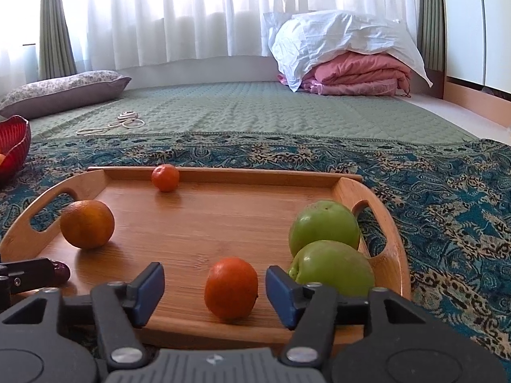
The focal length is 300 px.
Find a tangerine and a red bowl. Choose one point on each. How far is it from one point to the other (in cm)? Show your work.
Tangerine: at (231, 282), depth ≈ 18.2 cm
Red bowl: at (12, 135), depth ≈ 53.3 cm
Offset across the image ≈ 48.5 cm
Depth offset = 53.3 - 18.2 = 35.1 cm
Total distance = √(offset across the image² + depth offset²) = √(48.5² + 35.1²) = 59.9 cm
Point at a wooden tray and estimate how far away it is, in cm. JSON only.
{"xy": [220, 213], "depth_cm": 32.1}
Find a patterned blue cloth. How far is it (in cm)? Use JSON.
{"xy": [464, 206], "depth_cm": 28.7}
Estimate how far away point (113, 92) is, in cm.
129.7
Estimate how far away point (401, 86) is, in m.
1.12
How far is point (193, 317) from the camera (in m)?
0.20
